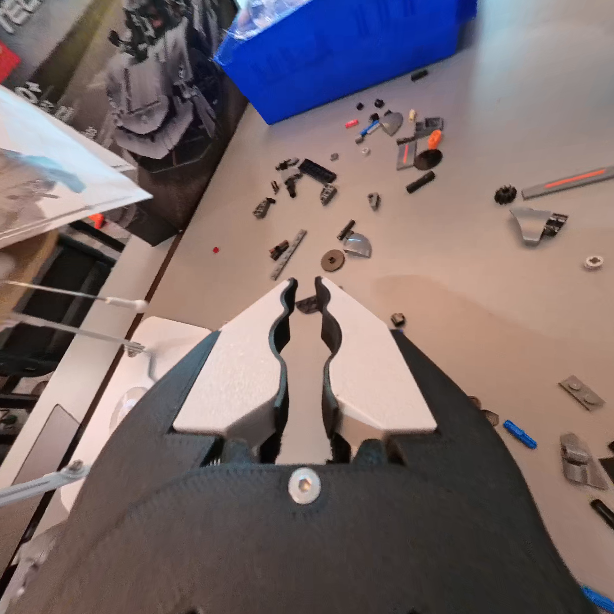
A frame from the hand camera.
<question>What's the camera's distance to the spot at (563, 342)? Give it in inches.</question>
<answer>5.9 inches</answer>
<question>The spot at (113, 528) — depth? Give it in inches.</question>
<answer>1.7 inches</answer>
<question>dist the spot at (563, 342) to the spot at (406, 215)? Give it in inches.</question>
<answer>5.7 inches</answer>
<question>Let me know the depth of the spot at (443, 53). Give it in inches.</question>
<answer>11.0 inches</answer>
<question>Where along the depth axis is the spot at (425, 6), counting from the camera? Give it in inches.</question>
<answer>9.7 inches</answer>
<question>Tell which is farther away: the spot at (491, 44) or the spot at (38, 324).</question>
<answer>the spot at (491, 44)</answer>
